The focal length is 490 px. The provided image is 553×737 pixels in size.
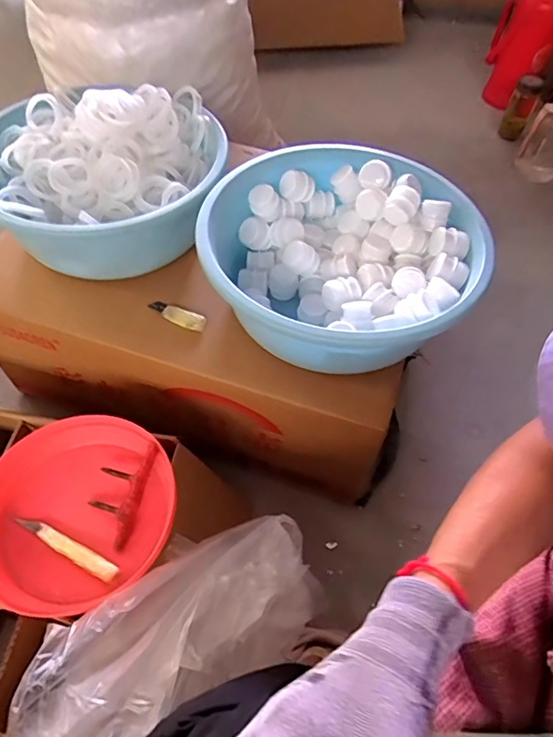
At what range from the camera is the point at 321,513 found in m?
0.84

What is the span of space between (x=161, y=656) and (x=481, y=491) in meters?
0.34

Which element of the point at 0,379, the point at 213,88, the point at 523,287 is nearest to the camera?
the point at 0,379

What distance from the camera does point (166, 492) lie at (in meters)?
0.61

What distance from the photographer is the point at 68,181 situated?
0.72 m

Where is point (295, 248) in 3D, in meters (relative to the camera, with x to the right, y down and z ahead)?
(0.026, -0.166, 0.680)

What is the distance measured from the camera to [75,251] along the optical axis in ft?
2.17

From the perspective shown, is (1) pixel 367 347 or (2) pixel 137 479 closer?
(1) pixel 367 347

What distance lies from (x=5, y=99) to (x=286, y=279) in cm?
159.0

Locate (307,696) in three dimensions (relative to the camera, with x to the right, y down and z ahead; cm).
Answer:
(1.5, 15.2, 23.0)

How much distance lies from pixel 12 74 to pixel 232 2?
1.15 metres

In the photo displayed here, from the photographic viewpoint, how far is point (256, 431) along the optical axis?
29.01 inches

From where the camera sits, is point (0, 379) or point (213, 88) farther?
point (213, 88)

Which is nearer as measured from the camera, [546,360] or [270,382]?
[546,360]

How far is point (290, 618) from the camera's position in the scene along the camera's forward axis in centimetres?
59.7

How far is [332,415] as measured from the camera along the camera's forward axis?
633mm

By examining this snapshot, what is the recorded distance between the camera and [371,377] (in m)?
0.64

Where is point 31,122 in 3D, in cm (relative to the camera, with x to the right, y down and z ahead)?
(-37.5, -37.7, 75.3)

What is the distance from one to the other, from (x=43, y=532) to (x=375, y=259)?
0.55 m

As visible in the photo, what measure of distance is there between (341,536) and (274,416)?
26.9cm

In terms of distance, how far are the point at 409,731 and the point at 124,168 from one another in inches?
27.48

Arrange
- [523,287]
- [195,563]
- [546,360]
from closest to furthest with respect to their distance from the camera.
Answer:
[546,360] < [195,563] < [523,287]

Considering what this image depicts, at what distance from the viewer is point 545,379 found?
332 mm
